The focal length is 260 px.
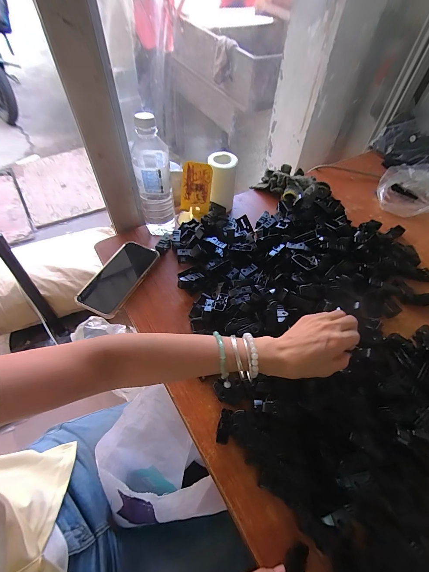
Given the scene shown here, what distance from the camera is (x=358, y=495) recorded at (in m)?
0.284

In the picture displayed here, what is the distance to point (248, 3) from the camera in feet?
5.723

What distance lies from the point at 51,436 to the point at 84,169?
1857 mm

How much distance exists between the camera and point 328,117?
1.017 metres

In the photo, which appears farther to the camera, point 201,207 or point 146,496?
point 201,207

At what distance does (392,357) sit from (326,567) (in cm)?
29.8

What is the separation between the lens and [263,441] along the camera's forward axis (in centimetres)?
32.8

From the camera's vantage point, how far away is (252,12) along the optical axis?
173.5 cm

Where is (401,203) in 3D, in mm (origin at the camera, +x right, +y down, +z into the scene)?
(481, -197, 697)

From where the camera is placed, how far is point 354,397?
351mm

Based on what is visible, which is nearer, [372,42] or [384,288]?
[384,288]

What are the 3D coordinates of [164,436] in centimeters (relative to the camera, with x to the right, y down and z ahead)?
(-9.8, 30.3, 47.8)

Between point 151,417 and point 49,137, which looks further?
point 49,137

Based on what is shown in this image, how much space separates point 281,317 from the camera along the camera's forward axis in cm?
41.1

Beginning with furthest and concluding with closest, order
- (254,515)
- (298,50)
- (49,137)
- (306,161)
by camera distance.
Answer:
1. (49,137)
2. (306,161)
3. (298,50)
4. (254,515)

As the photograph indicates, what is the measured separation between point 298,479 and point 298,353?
16.6cm

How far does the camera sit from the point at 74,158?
192.0cm

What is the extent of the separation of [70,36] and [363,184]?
0.707 metres

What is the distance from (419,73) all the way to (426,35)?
0.247ft

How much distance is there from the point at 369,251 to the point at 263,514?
497 millimetres

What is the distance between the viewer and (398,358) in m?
0.406

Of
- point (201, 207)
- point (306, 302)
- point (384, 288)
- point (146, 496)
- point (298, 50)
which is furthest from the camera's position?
point (298, 50)

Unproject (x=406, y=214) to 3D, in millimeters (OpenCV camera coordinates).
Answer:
(479, -164, 674)
